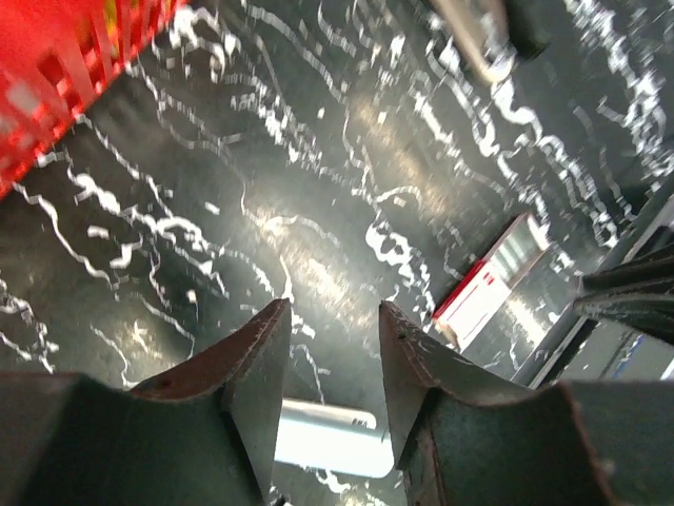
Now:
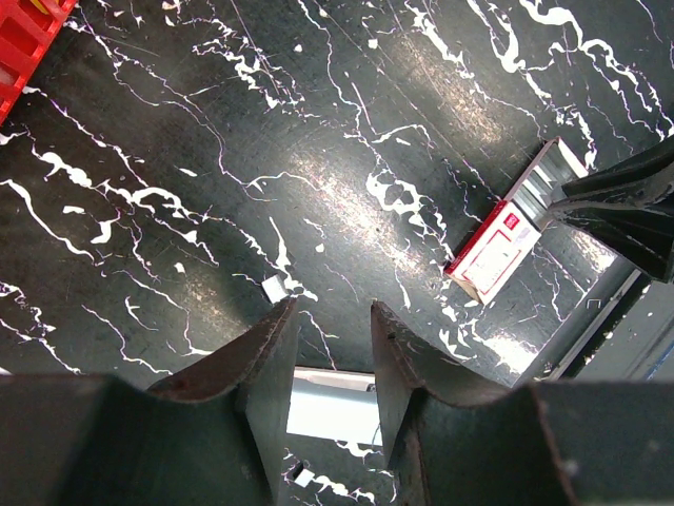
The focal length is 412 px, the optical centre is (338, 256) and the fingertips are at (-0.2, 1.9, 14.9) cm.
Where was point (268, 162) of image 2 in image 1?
[284, 206]
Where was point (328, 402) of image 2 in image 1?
[315, 430]
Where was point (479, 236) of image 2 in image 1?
[462, 288]
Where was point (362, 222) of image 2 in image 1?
[360, 267]
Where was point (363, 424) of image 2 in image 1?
[348, 453]
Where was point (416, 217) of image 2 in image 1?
[405, 268]
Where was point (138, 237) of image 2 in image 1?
[156, 263]
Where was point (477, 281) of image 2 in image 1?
[457, 328]
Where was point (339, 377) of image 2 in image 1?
[327, 410]
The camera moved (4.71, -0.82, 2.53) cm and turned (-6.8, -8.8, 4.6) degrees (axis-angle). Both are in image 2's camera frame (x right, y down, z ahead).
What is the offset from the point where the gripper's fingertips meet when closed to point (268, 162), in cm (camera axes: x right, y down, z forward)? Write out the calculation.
Same point in image 1: (284, 206)
Lens distortion: small
Corrected for the turn = (284, 206) rotated by (6.8, 8.8, -4.6) degrees = (341, 158)
Disparity in x = 341 - 268 = 73 px
Pixels from centre = 341 - 338 = 3 px
Depth = (focal length * move right - pixels from centre * move ahead) / disparity = (412 * 4.71 - 3 * 2.53) / 73 = (1940.52 - 7.59) / 73 = 1932.93 / 73 = 26.5 cm
Right of the camera = (x - centre x) * depth / focal length = (268 - 338) * 26.5 / 412 = -4.5 cm
Down from the camera = (y - centre y) * depth / focal length = (162 - 256) * 26.5 / 412 = -6.0 cm
From the fingertips = (right, down, depth) - fingertips = (-4.5, -6.0, 26.5) - (-0.2, 1.9, 14.9) = (-4.3, -7.9, 11.6) cm
Would closing now pinch that exact spot? no
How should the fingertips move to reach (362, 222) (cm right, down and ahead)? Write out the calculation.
Same point in image 1: (360, 267)
Lens distortion: small
Corrected for the turn = (360, 267) rotated by (6.8, 8.8, -4.6) degrees = (424, 213)
Disparity in x = 424 - 362 = 62 px
Pixels from centre = 424 - 338 = 86 px
Depth = (focal length * move right - pixels from centre * move ahead) / disparity = (412 * 4.71 - 86 * 2.53) / 62 = (1940.52 - 217.58) / 62 = 1722.94 / 62 = 27.8 cm
Right of the camera = (x - centre x) * depth / focal length = (362 - 338) * 27.8 / 412 = 1.6 cm
Down from the camera = (y - centre y) * depth / focal length = (222 - 256) * 27.8 / 412 = -2.3 cm
From the fingertips = (right, down, depth) - fingertips = (1.6, -2.3, 27.8) - (-0.2, 1.9, 14.9) = (1.8, -4.2, 12.9) cm
Would closing now pinch that exact spot? no
